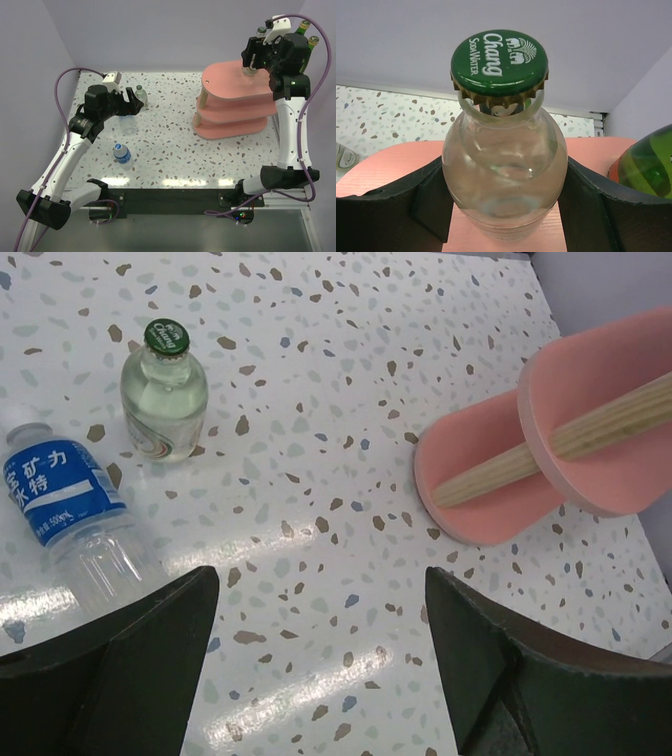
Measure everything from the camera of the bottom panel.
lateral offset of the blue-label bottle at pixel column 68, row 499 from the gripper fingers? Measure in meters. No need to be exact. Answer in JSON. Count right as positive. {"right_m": -0.20}
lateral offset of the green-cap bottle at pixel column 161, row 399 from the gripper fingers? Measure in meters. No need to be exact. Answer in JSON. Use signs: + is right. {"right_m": -0.12}
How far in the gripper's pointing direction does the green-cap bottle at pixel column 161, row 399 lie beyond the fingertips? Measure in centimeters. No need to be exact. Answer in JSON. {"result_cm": 18}
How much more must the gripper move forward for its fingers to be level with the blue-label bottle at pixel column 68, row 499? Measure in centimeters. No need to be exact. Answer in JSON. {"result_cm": 13}
